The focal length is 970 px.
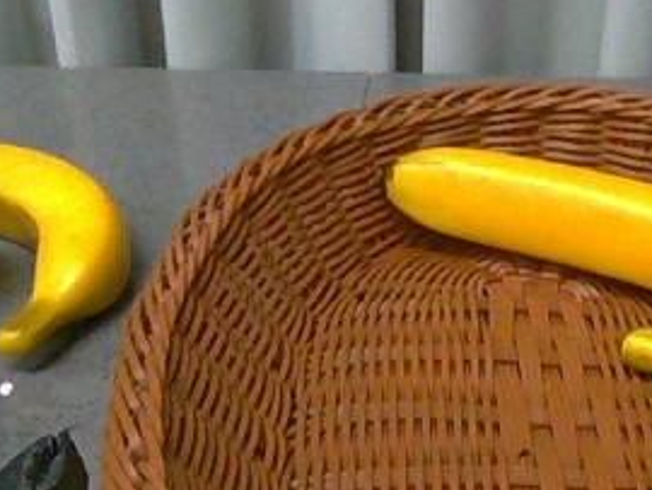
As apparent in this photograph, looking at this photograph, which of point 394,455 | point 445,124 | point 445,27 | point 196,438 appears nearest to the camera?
point 196,438

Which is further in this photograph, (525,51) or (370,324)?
(525,51)

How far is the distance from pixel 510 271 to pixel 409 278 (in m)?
0.04

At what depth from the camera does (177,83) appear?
638mm

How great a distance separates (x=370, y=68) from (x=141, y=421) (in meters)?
0.44

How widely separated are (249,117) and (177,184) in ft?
0.31

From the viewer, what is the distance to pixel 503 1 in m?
0.64

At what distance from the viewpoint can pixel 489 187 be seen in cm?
38.6

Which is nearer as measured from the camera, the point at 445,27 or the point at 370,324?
the point at 370,324

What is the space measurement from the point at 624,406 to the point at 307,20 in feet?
1.33

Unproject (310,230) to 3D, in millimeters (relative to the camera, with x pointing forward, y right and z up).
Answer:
(391, -6, 6)

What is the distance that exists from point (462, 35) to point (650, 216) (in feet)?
1.03

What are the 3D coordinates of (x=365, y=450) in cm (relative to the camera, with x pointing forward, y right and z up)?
(31.7, 1.3, -6.7)

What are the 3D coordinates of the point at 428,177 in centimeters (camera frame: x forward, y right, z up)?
(39.4, 4.2, 2.8)

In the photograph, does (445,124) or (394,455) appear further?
(445,124)

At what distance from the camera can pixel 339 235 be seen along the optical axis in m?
0.40

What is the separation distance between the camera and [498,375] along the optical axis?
0.35 metres

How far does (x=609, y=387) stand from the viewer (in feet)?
1.12

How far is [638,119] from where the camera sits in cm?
40.9

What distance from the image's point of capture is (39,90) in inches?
24.93

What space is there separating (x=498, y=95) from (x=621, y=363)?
0.14 m

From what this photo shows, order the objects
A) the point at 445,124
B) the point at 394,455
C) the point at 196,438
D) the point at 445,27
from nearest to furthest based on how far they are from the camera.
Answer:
the point at 196,438
the point at 394,455
the point at 445,124
the point at 445,27

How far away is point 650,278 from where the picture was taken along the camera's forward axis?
364 millimetres
